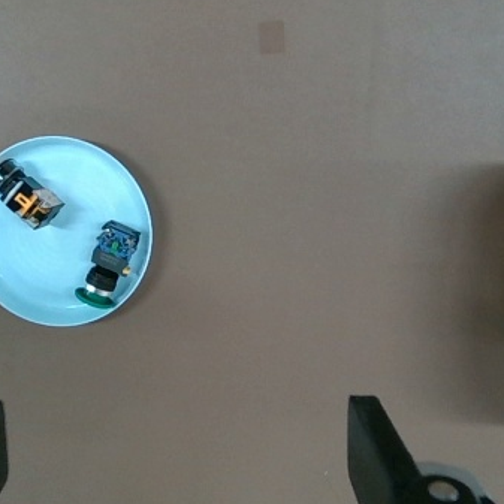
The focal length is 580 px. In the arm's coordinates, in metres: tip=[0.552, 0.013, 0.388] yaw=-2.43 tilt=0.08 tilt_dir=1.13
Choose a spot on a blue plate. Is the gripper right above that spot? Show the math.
Blue plate: at (30, 269)
Spot straight below the gripper: (236, 205)
Error right in the picture: about -0.205 m
Error up in the picture: about -0.062 m
Picture right, in the arm's axes = (cos(yaw), sin(yaw)) = (cos(-2.43), sin(-2.43)) = (-0.757, -0.653)
Picture up, in the arm's axes = (-sin(yaw), cos(yaw)) = (0.653, -0.757)
Move = error right * picture right + error up * picture up = -0.205 * (-0.757, -0.653) + (-0.062) * (0.653, -0.757) = (0.115, 0.181) m
Target = tip + move = (0.552, 0.013) + (0.115, 0.181) = (0.667, 0.194) m
Length of the move = sqrt(0.115^2 + 0.181^2) = 0.214 m
Lined up (within 0.02 m)? 0.214 >= 0.02, so no
